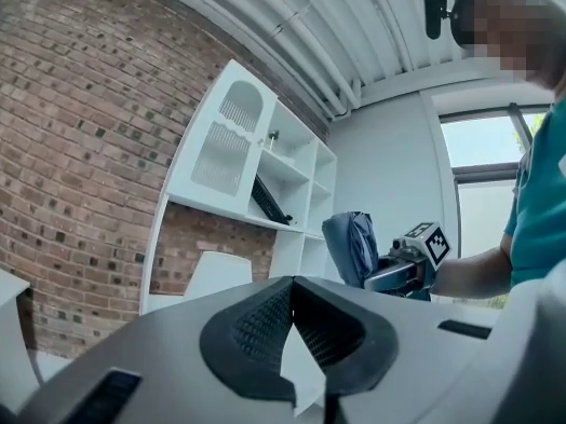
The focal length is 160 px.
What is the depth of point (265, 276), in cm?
106.2
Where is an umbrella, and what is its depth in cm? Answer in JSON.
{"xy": [352, 246], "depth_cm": 23.2}
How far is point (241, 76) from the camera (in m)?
0.621
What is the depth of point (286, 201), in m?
1.052
